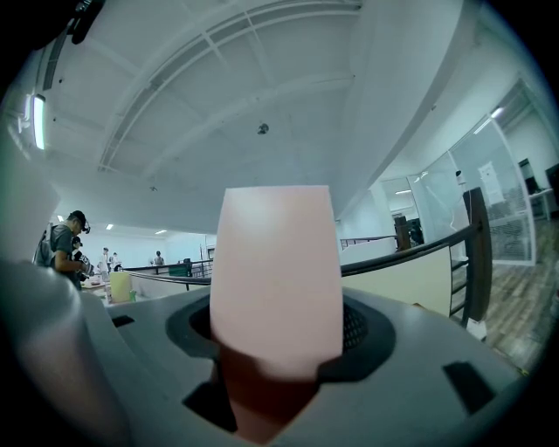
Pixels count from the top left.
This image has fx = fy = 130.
What distance is the spot at 174,256 from the camera at? Tell me briefly.
The camera is 5.17 metres from the spot at 174,256.
Taking depth into account, what's the distance between the spot at 202,189 and the spot at 174,256? Tell me briefly.
Just about 3.77 metres.
How much distance separates the camera from the spot at 316,175? Tell me briefly.
It's 4.41 metres away.
How far does the spot at 319,173 lie from the point of view of this shot? Tell me briefly.
Close to 4.30 metres.
